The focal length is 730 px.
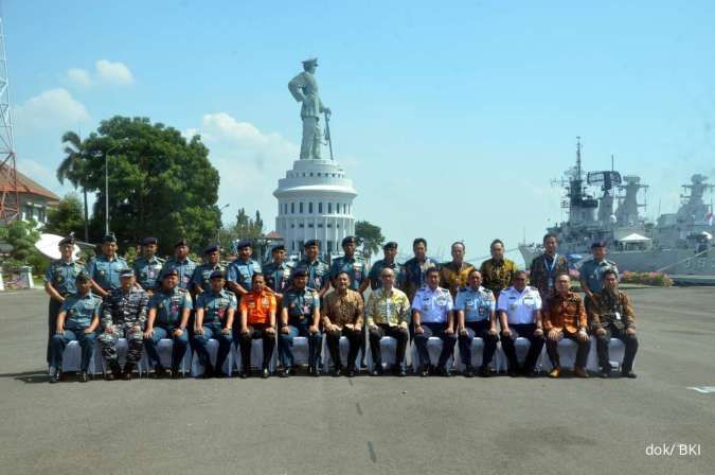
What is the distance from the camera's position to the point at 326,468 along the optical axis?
17.8 ft

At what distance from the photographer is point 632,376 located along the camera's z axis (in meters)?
9.55

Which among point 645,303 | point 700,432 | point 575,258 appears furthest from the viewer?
point 575,258

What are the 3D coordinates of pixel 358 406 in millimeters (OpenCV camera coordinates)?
(11, 1759, 7617)

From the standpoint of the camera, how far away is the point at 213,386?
29.0 feet

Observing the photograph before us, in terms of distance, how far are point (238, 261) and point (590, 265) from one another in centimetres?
512

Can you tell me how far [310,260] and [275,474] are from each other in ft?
18.8

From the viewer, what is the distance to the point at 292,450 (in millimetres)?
5922

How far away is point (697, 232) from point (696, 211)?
3.40 meters

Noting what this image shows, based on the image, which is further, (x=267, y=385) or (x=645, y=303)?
(x=645, y=303)

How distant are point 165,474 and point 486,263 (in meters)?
6.62

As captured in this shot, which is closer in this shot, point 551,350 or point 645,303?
point 551,350

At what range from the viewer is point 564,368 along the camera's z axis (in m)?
9.93

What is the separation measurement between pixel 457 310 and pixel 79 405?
16.1 feet

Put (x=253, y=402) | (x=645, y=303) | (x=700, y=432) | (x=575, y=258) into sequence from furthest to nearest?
1. (x=575, y=258)
2. (x=645, y=303)
3. (x=253, y=402)
4. (x=700, y=432)

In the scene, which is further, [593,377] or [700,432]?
[593,377]

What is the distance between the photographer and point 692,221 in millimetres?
65875

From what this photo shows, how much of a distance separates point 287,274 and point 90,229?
1854 inches

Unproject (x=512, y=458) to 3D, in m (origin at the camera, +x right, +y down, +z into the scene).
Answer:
(1.20, 1.72, 5.69)

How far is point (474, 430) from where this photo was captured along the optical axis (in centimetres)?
656

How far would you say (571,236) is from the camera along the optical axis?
71.6 m

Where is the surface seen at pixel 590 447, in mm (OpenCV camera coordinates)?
(1906, 1719, 5984)

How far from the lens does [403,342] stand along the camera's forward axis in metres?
9.68
